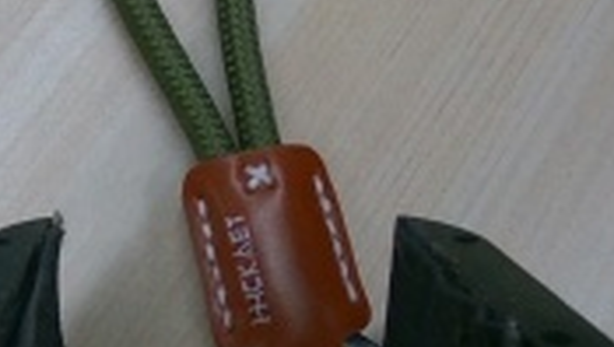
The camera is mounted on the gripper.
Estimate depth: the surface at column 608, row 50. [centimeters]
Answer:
Around 17.0 cm.
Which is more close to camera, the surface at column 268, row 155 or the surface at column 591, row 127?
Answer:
I'd say the surface at column 268, row 155.
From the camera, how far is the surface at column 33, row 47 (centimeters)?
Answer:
The depth is 13.4 cm.
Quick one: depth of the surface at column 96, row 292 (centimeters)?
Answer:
12.7 cm, roughly.
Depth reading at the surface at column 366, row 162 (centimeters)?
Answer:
Its depth is about 14.8 cm.
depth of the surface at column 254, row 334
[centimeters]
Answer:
I'd estimate 11.9 cm.
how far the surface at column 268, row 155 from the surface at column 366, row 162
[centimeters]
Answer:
It comes to 2.7 cm.
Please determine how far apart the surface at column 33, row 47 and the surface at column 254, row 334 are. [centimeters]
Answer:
Just about 6.6 cm.
